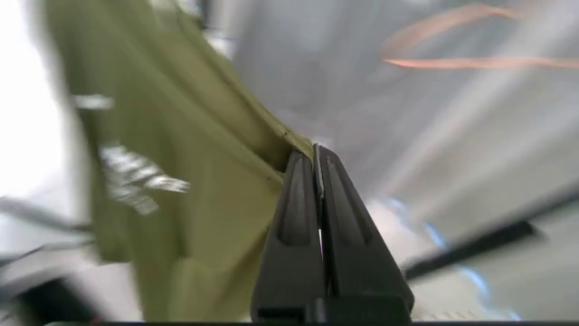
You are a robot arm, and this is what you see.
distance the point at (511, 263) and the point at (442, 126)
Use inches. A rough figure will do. Roughly 24 in in a straight line.
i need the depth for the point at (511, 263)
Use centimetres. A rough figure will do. The camera is 112 cm from the point at (511, 263).
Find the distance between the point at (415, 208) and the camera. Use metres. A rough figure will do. It's about 1.26 m away.
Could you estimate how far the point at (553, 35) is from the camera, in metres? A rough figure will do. Roughly 0.75 m.
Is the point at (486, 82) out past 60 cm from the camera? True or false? True
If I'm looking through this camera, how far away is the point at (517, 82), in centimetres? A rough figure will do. The point at (517, 82) sits about 85 cm away.
